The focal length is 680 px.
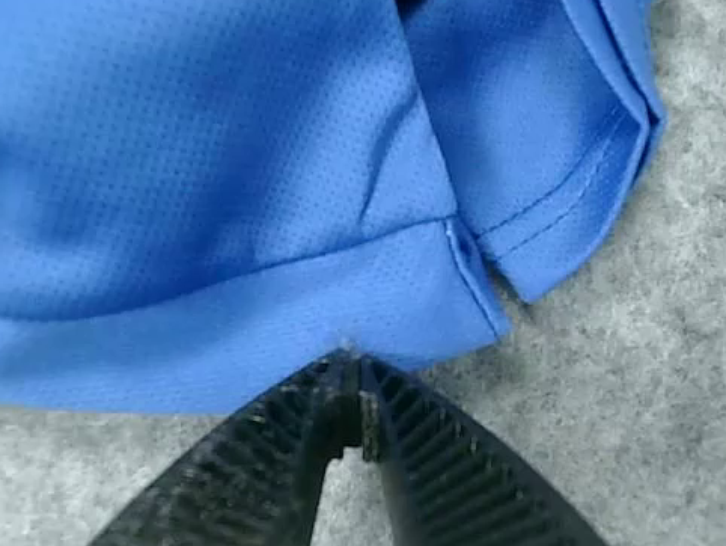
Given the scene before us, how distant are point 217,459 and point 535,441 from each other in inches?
2.59

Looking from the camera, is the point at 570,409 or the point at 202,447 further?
the point at 570,409

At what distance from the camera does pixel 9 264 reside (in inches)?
4.96

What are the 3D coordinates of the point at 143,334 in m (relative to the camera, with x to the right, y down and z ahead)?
(-0.041, 0.011, 0.130)

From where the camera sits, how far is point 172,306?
0.131 meters

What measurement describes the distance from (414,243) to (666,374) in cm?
5.7

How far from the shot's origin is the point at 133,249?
12.5 cm

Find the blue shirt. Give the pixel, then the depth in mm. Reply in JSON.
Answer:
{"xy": [231, 174], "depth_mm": 124}

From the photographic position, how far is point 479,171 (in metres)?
0.136

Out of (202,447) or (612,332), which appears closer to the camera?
(202,447)

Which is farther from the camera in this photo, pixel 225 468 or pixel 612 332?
pixel 612 332

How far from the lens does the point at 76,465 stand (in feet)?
0.458

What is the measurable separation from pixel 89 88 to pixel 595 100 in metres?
0.093

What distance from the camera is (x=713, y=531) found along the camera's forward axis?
130mm

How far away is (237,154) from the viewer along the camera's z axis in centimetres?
12.3

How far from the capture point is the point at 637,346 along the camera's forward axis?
134 mm

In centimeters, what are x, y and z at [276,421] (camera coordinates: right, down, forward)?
(-1.4, 2.4, 11.2)

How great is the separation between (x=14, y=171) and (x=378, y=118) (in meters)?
0.063
